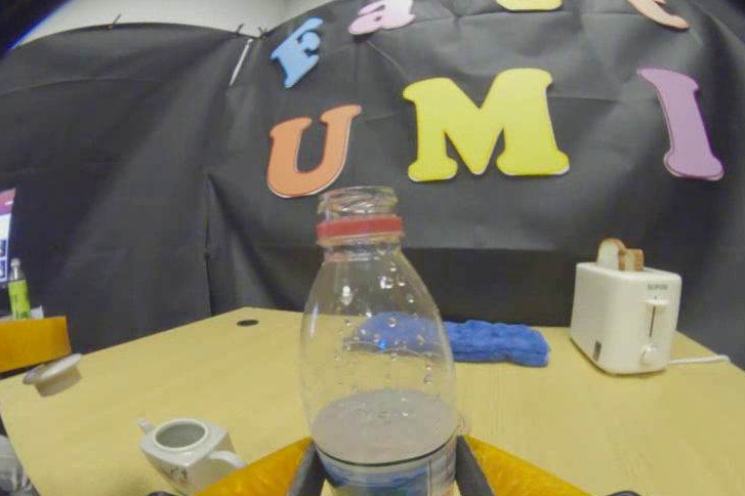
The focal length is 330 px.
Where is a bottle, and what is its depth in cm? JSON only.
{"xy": [375, 349], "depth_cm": 10.4}
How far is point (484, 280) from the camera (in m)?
0.686
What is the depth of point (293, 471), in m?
0.103
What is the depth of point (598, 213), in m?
0.546
